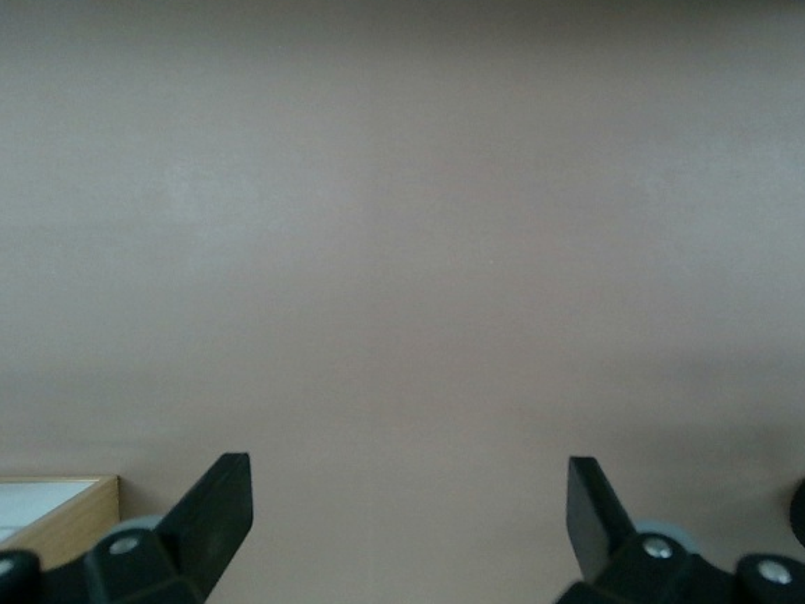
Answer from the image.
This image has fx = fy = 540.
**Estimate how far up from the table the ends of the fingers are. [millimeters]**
The tips are 384 millimeters up.

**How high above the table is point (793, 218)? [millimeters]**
It's 0 millimeters up.

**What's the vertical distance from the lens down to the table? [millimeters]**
The camera is at 546 millimeters.

